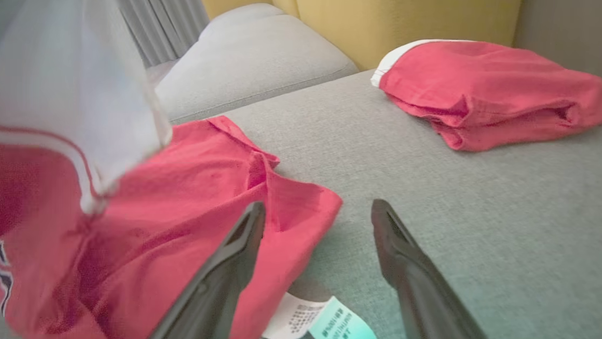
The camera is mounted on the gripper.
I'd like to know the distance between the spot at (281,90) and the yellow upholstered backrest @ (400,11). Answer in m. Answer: It's about 0.272 metres.
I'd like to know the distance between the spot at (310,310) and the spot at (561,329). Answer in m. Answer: It's about 0.118 metres.
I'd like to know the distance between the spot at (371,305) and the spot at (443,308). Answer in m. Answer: It's about 0.082 metres.
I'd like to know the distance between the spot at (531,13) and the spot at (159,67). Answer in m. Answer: It's about 3.464 metres.
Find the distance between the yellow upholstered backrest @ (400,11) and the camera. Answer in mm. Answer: About 505 millimetres.
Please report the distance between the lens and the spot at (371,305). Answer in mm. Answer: The spot at (371,305) sits about 132 millimetres away.
